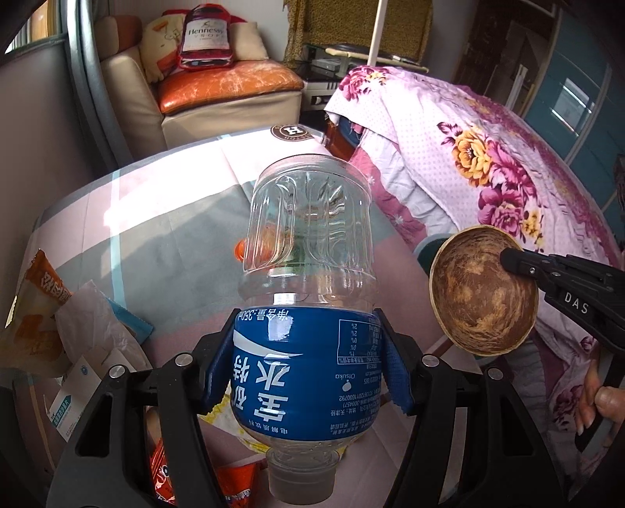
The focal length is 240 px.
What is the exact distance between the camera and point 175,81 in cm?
75.8

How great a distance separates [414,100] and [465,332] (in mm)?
546

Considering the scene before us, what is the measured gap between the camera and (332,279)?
88 mm

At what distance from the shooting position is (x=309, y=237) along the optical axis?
0.307 feet

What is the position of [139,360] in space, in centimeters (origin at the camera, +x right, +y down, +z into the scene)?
(-14.5, 9.3, 15.8)

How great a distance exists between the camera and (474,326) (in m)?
0.157

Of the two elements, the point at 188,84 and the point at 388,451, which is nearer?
the point at 388,451

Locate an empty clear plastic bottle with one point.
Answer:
[309,297]

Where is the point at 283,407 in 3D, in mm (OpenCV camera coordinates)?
(-7, 49, 65)

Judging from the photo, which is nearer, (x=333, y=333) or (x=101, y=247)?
(x=333, y=333)

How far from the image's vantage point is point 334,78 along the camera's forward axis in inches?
47.29

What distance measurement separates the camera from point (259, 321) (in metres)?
0.079

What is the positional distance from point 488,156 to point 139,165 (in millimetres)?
655

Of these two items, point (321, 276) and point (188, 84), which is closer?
point (321, 276)

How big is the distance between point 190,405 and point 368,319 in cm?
6.8

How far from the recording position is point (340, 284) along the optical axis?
0.089m

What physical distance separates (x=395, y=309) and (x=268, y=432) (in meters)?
0.197

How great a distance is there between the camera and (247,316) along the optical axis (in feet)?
0.274
